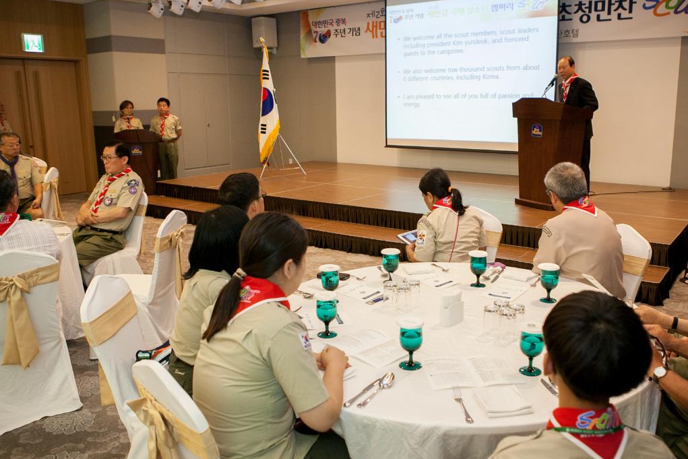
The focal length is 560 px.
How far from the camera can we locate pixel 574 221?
2.47 metres

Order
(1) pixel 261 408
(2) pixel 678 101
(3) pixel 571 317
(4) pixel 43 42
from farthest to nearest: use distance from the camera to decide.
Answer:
1. (4) pixel 43 42
2. (2) pixel 678 101
3. (1) pixel 261 408
4. (3) pixel 571 317

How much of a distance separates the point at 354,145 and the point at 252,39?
2.87 metres

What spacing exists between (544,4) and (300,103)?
470 centimetres

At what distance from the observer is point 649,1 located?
6290 mm

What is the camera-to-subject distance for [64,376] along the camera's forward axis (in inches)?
114

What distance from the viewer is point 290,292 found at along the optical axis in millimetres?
1643

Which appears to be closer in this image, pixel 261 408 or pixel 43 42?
pixel 261 408

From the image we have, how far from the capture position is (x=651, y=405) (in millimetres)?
1635

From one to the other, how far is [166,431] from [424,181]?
196 cm

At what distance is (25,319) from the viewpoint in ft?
8.67

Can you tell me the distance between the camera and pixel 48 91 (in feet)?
28.4

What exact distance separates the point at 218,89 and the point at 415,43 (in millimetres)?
3802

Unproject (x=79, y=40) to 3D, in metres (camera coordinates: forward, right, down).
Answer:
(8.82, -4.06, -2.91)

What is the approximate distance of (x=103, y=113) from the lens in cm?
885

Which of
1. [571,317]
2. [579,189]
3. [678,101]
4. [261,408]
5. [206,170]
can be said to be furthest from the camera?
[206,170]

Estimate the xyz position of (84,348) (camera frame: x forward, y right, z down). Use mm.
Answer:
(3633, -1622, 742)

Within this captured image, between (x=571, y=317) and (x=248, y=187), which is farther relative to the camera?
(x=248, y=187)

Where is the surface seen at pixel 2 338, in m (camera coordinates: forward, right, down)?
(2.68, -1.56, 0.50)

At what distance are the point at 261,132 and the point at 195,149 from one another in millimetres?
2339

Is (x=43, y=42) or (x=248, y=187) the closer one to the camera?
(x=248, y=187)

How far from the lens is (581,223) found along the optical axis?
246 centimetres

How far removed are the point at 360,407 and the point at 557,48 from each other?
6.57 meters
